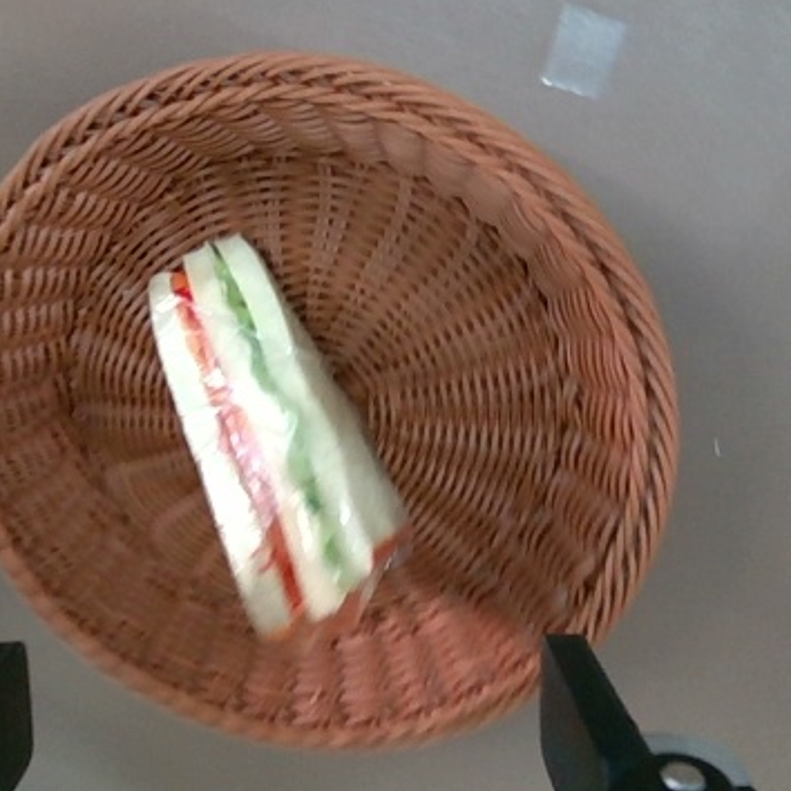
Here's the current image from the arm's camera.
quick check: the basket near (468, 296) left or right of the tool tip right
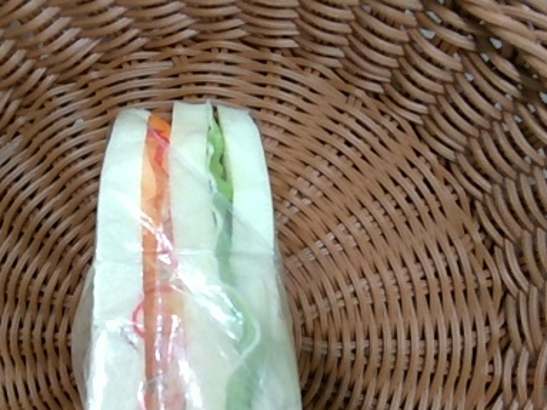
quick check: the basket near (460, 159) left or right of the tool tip right
